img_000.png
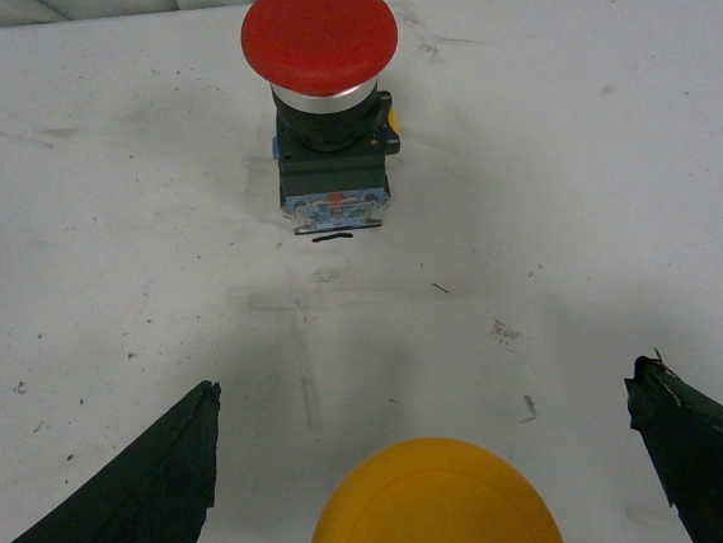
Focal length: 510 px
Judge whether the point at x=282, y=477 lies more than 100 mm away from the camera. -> Yes
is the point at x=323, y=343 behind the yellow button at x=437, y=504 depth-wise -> Yes
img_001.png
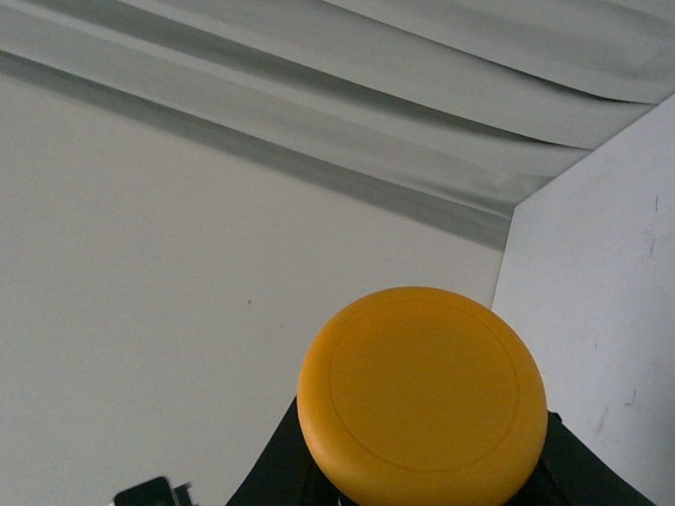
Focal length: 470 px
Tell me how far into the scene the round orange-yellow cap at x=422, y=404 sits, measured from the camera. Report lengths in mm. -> 66
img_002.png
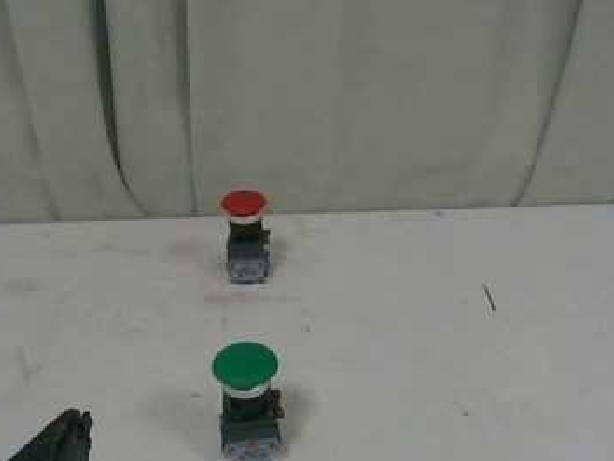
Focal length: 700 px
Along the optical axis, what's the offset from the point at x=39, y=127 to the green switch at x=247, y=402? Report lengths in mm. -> -235
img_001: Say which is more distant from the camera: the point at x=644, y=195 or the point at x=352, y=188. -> point at x=352, y=188
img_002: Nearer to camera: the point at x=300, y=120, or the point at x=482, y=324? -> point at x=482, y=324
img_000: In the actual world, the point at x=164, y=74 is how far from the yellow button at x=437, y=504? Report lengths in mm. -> 208
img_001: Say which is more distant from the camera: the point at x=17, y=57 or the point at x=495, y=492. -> point at x=17, y=57
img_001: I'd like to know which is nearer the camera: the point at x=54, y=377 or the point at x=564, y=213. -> point at x=564, y=213
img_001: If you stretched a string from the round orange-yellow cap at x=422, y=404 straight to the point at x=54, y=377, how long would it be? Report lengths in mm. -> 892
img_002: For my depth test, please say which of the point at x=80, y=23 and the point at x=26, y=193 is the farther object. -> point at x=26, y=193
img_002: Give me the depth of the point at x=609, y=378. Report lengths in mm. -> 497
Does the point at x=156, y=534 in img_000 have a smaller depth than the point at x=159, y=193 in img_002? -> Yes
